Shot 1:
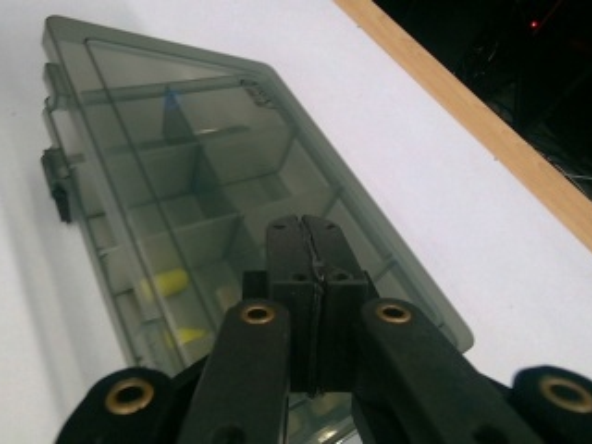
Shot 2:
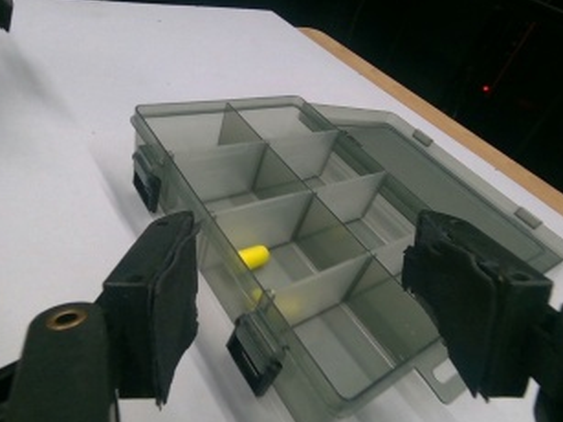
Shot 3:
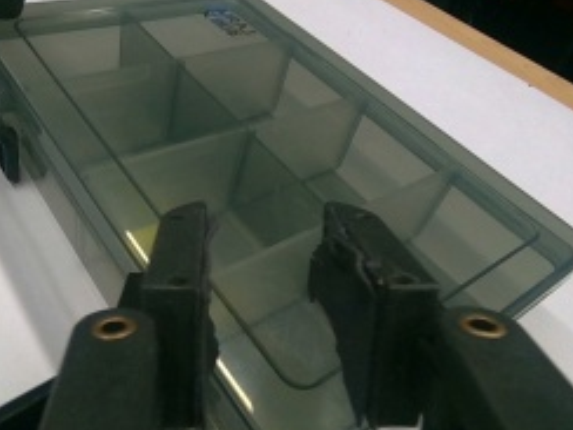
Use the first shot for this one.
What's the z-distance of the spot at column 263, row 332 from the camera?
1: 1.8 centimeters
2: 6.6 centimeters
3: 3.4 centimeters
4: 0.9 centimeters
2
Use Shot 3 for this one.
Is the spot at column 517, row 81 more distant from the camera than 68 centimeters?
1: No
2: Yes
1
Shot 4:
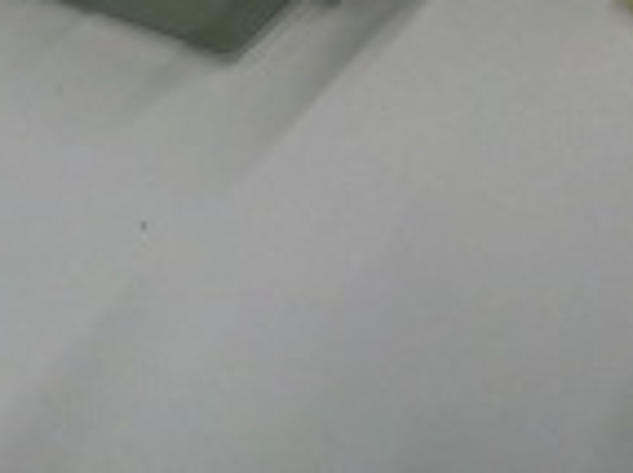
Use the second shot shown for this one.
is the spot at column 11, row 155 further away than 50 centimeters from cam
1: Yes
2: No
2
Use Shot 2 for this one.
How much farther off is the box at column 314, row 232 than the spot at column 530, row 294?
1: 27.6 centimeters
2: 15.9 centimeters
2
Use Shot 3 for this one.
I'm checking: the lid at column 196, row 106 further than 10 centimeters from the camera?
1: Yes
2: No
1
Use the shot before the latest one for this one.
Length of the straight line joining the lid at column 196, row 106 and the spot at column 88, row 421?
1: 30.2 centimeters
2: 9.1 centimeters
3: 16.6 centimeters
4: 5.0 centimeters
3
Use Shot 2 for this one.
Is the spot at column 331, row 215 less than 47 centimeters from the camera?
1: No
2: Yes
2
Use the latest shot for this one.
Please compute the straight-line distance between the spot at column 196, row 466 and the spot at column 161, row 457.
0.6 centimeters
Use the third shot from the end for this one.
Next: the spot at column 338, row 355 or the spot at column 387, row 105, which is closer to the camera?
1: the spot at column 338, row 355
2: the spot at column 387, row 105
1
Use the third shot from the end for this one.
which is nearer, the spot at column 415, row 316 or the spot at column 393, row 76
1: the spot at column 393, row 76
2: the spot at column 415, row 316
2
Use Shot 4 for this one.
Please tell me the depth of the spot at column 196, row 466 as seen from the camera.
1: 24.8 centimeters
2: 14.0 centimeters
2
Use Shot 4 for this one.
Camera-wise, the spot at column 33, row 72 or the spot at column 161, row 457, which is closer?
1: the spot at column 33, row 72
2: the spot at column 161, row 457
2
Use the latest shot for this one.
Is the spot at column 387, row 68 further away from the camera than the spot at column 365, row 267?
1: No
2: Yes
2
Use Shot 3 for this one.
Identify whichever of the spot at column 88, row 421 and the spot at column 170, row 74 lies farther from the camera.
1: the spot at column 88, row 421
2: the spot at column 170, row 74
2
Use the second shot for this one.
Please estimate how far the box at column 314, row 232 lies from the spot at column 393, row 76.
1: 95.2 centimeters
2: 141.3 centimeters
2
